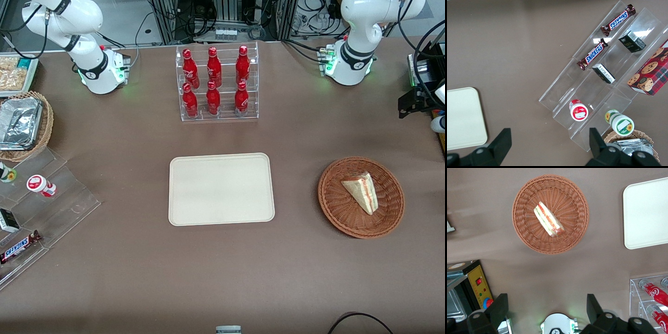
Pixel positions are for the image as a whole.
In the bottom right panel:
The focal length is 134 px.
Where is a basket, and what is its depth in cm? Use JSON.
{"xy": [526, 233], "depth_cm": 55.4}
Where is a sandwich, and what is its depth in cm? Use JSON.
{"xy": [548, 220], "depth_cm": 46.4}
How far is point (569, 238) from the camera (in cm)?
56.1
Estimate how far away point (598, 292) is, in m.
0.68
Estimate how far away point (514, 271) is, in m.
0.64
